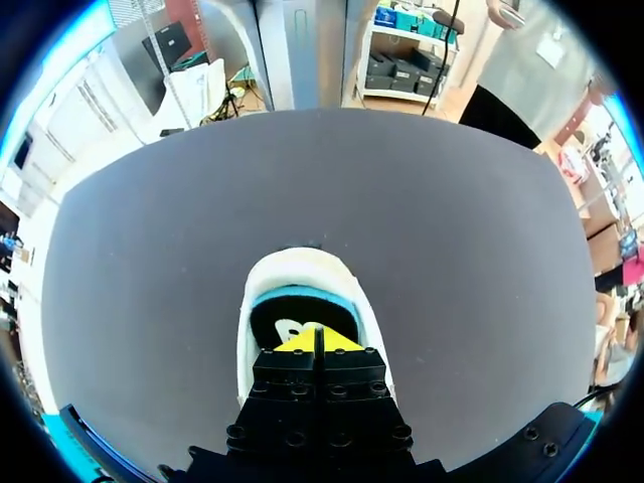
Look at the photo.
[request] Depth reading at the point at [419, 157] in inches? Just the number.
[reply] 10.3
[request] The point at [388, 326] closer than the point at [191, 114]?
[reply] yep
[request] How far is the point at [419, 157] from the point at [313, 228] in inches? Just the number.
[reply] 7.4
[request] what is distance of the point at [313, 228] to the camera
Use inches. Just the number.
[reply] 8.8
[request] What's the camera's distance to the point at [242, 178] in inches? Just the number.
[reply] 9.9
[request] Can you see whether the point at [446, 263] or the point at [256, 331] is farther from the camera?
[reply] point at [446, 263]
